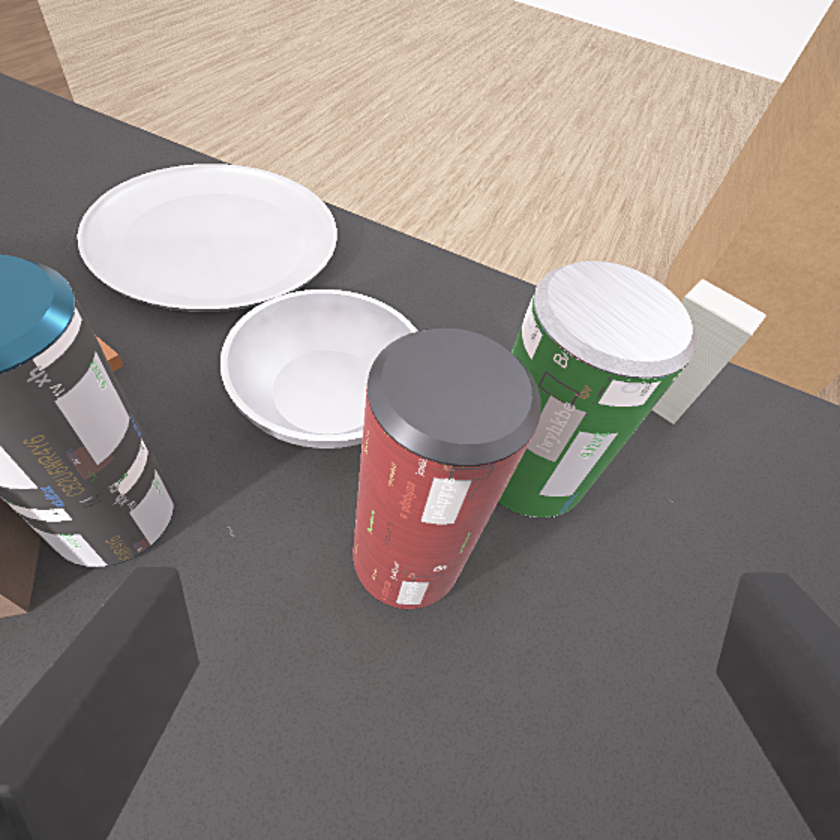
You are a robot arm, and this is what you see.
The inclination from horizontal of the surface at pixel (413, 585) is 90°.
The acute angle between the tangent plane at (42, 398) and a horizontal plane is 90°.
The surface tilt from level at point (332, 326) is 47°.
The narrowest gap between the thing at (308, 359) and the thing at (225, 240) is 2.8cm.
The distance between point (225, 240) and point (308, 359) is 13.7cm.
